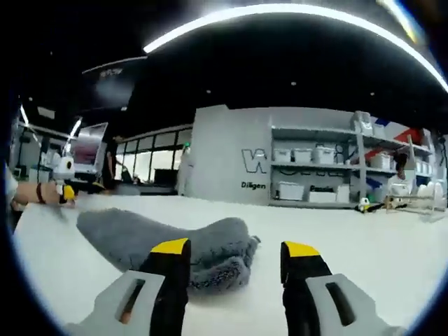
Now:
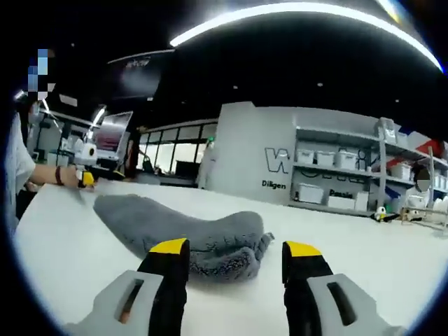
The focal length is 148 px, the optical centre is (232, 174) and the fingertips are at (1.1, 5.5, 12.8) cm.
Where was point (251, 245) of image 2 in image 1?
[239, 252]
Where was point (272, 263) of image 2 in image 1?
[262, 267]
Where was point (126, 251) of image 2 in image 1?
[114, 270]
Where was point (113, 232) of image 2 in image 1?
[98, 251]
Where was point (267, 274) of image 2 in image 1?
[258, 280]
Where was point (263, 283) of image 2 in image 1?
[255, 289]
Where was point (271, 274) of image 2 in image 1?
[262, 280]
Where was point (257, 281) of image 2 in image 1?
[249, 288]
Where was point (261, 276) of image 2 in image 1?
[253, 283]
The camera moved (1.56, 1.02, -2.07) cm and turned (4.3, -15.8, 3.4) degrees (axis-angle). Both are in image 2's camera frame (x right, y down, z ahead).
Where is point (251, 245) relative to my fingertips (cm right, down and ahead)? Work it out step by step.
Match in image 1: (239, 252)
Lens distortion: too large to triangulate
Depth ~ 16.6 cm
Right of the camera ~ 2.4 cm
Down from the camera ~ 8.6 cm
From the fingertips = (right, down, depth) - fingertips = (2.4, 8.6, 16.6) - (1.1, 5.5, 12.8) = (1.3, 3.1, 3.8) cm
Between the fingers? no
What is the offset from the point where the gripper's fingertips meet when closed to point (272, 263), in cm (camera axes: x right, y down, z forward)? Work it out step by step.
Match in image 1: (262, 267)
Lens distortion: too large to triangulate
Depth ~ 19.1 cm
Right of the camera ~ 6.2 cm
Down from the camera ~ 13.5 cm
From the fingertips = (right, down, depth) - fingertips = (6.2, 13.5, 19.1) - (1.1, 5.5, 12.8) = (5.1, 8.0, 6.3) cm
Between the fingers? no
